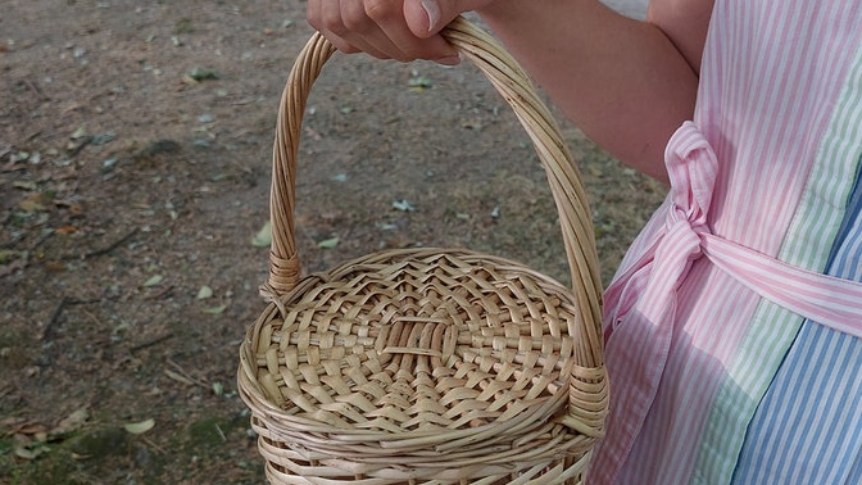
Which is closer to the camera if you compare the basket handle and the woven basket lid near <427, 320>?
(1) the woven basket lid
(2) the basket handle
2
Please compute the straight-line distance between the tied fabric bow near <653, 299> and the basket handle near <547, 155>.
(1) 0.13 m
(2) 0.01 m
(3) 0.03 m
(4) 0.06 m
1
How far away does the tied fabric bow near <653, 299> sit from the point where this was shot?
(1) 1.00 m
(2) 0.70 m
2
Does the woven basket lid near <427, 320> measure less than 0.38 m from side to side?
(1) No
(2) Yes
2
The wicker basket near <429, 425> — depth?
(1) 2.22 m
(2) 0.62 m
(3) 1.18 m
2
How far is the wicker basket near <429, 425> away from the woven basket lid near <427, 320>?
(1) 0.10 m
(2) 0.06 m
1
